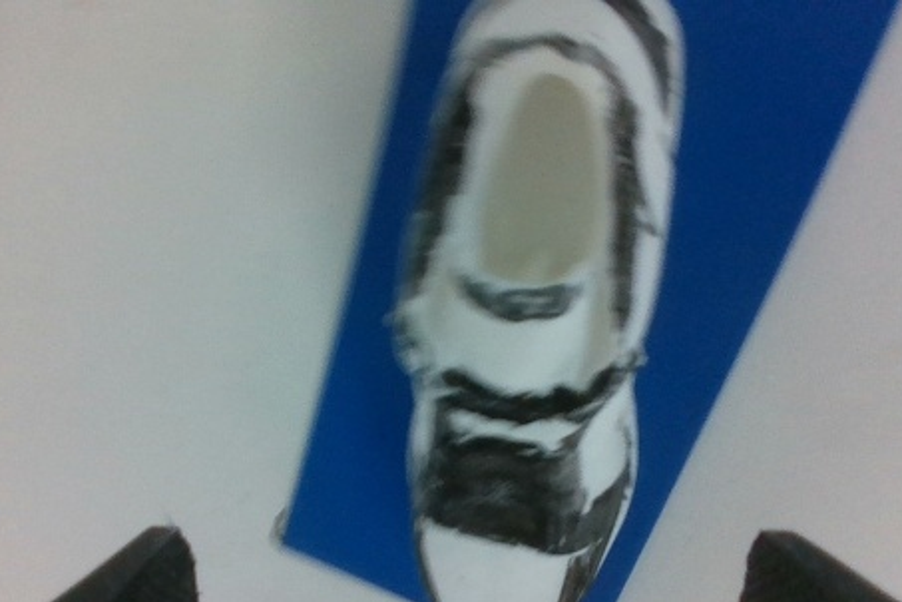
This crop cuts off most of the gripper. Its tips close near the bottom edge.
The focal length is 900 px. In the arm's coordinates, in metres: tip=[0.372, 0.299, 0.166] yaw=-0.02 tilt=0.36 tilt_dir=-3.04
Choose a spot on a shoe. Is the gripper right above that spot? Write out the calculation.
Shoe: pixel (526, 445)
Spot straight below the gripper: (578, 379)
Gap right in the picture ≈ -0.010 m
Gap up in the picture ≈ -0.016 m
Picture right, in the arm's axes = (cos(yaw), sin(yaw)) = (cos(-0.02), sin(-0.02)) = (1.000, -0.020)
Picture up, in the arm's axes = (-sin(yaw), cos(yaw)) = (0.020, 1.000)
Move = gap right × picture right + gap up × picture up = -0.010 × (1.000, -0.020) + (-0.016) × (0.020, 1.000) = (-0.010, -0.016) m
Goal = tip + move = (0.372, 0.299) + (-0.010, -0.016) = (0.362, 0.283) m
Distance to move = √((-0.010)² + (-0.016)²) = 0.019 m
Lined up (within 0.02 m)? 0.019 < 0.02, so yes
